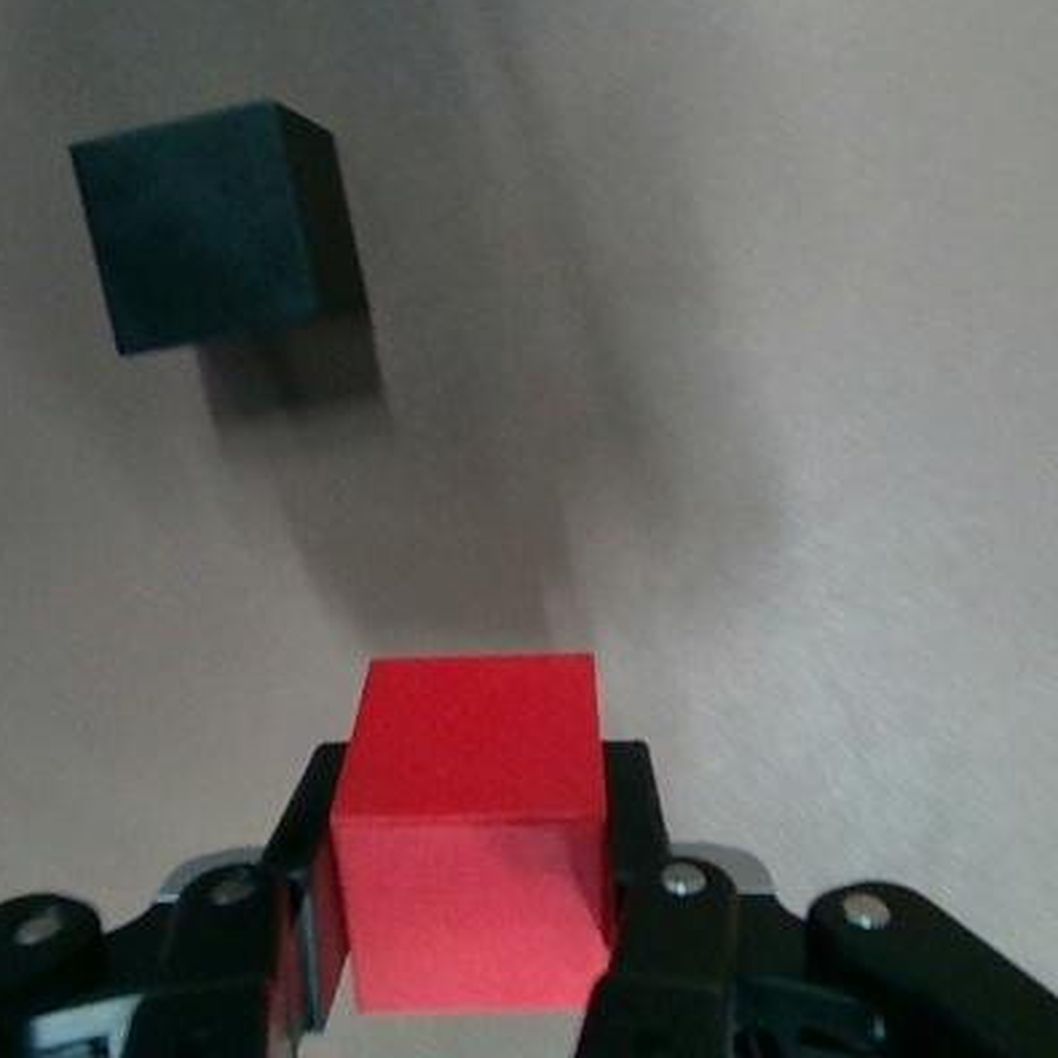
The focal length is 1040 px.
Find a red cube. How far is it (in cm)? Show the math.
Location: (480, 834)
Edges: (333, 843), (606, 828)
Size in the image = sqrt((606 - 333)^2 + (843 - 828)^2) = 273 px
Actual size ≈ 3.3 cm
Depth = focal length * actual size / size in the image = 1040 * 3.3 / 273 = 12.6 cm
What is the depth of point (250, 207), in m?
0.15
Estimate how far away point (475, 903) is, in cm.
12.9
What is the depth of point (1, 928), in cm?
10.6
